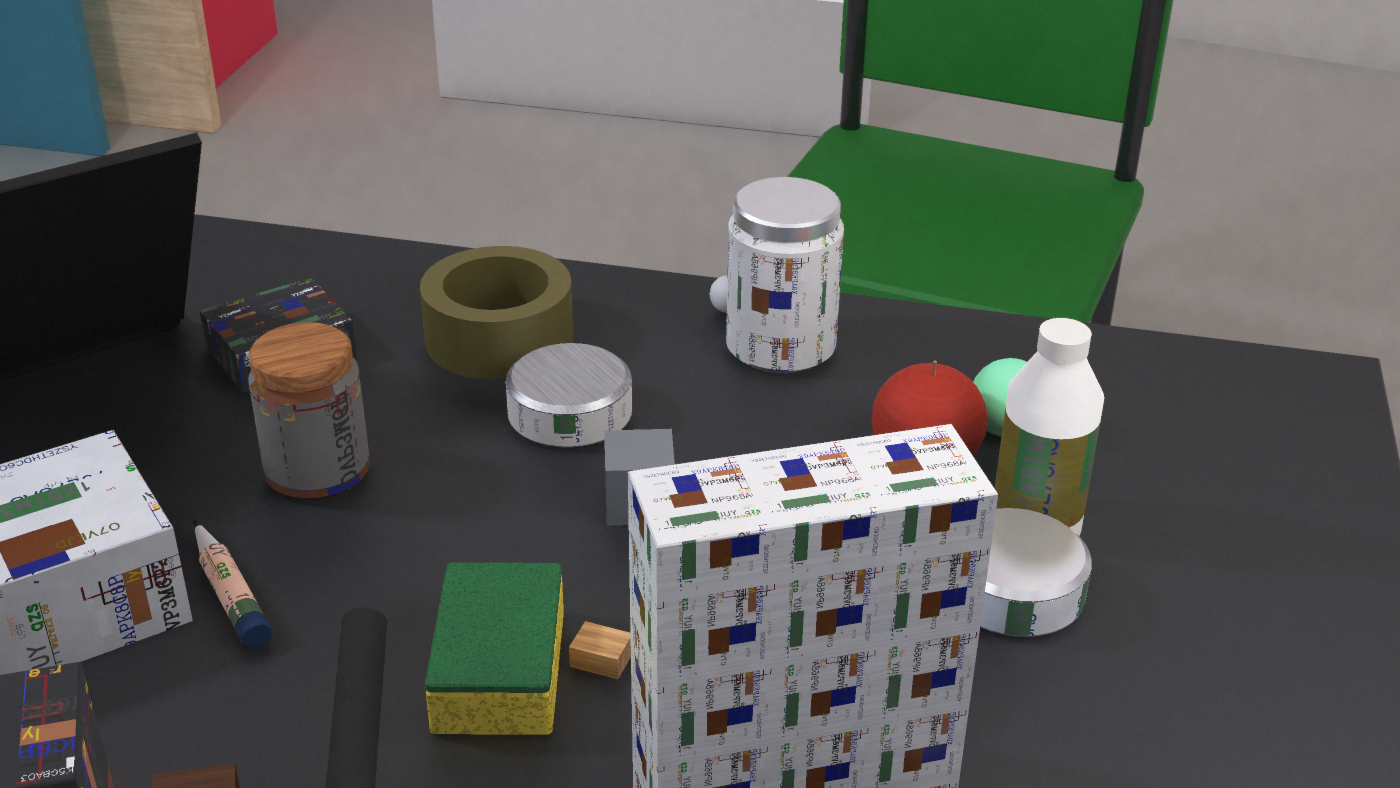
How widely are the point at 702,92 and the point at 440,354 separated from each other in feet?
7.37

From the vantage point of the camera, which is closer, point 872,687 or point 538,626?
point 872,687

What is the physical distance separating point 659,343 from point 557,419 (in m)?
0.15

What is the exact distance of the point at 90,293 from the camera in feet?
3.80

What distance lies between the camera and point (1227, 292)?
2885 mm

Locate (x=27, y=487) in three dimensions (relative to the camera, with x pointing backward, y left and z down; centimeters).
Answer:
(-97.6, 38.7, 5.4)

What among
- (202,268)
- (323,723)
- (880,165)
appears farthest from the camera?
(880,165)

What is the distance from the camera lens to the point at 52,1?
10.170 feet

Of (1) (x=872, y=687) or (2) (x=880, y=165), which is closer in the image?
(1) (x=872, y=687)

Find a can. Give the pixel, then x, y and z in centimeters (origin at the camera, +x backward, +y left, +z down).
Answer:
[1034, 575], at (-97.5, -19.3, 10.4)

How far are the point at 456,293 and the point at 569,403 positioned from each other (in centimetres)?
18.1

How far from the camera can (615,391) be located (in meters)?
1.13

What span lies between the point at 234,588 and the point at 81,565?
0.299ft

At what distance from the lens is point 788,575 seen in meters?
0.75

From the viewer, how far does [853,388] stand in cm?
119.7

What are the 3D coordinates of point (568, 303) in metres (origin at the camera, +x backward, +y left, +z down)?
(-1.215, 0.094, -0.065)

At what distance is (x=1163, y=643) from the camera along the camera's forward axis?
38.59 inches

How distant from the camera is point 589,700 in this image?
93.7 cm
